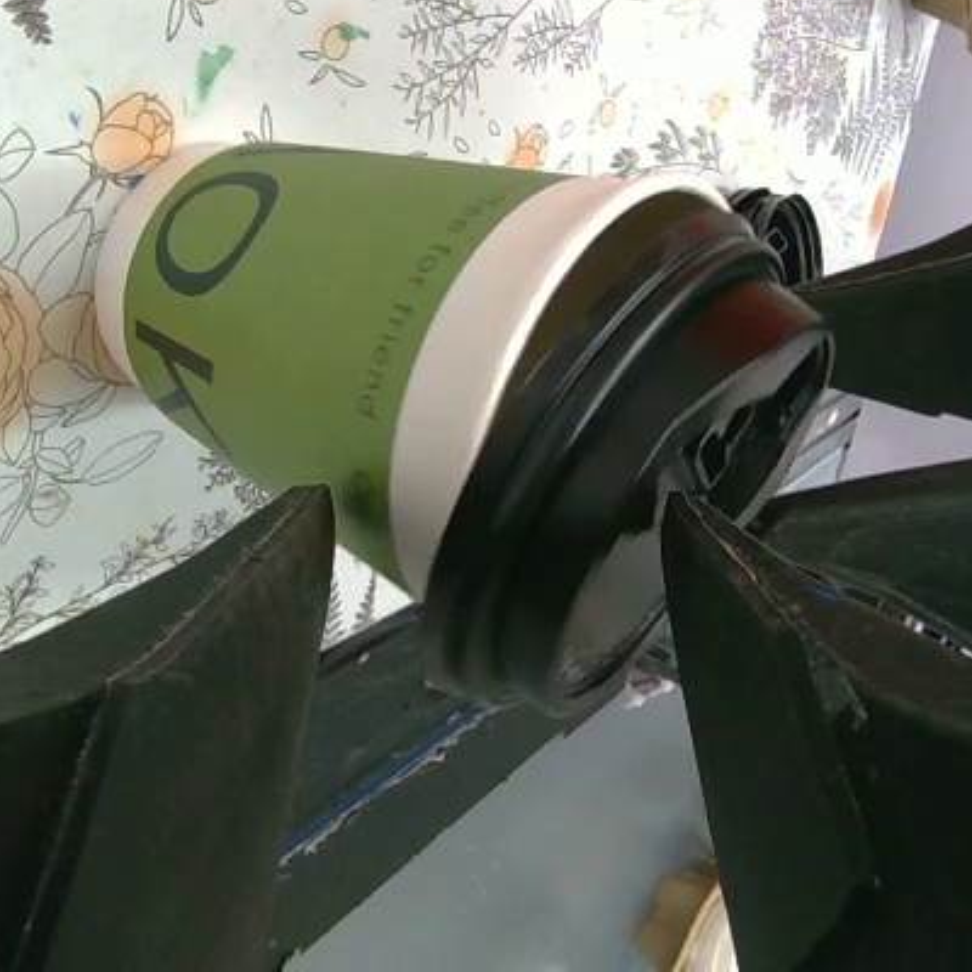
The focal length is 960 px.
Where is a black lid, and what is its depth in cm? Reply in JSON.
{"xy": [688, 377], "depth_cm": 13.0}
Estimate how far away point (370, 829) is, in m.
0.354
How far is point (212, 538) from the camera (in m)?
0.243
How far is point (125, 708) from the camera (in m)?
0.071
